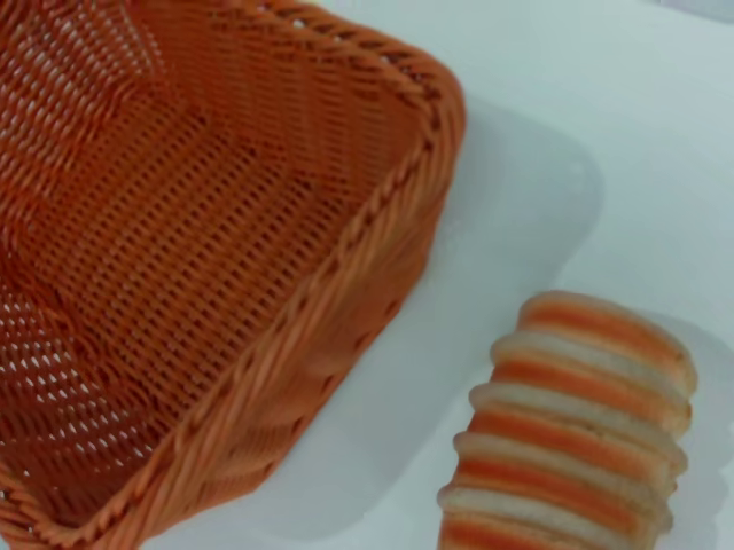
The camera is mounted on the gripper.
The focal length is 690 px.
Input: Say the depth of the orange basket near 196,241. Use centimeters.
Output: about 33.8 centimeters
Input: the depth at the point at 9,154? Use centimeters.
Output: about 37.4 centimeters
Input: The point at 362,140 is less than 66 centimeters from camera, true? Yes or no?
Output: yes
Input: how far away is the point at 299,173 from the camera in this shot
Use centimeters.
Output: about 33.0 centimeters
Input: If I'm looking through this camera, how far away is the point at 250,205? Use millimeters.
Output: about 338 millimeters
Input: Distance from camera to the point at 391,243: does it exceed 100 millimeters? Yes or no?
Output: yes
